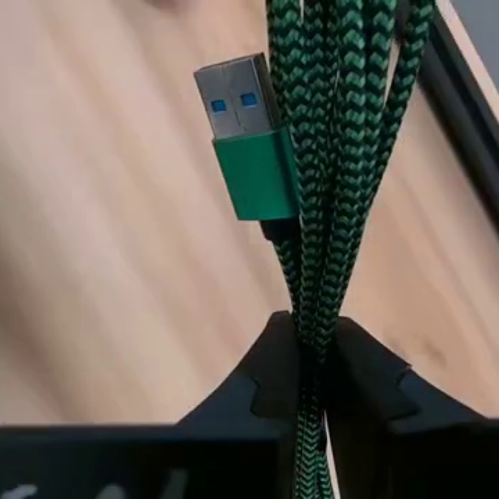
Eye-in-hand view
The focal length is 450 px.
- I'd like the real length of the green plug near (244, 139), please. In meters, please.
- 0.029 m
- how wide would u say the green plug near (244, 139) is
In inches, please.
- 0.5 in
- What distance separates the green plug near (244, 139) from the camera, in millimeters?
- 80 mm
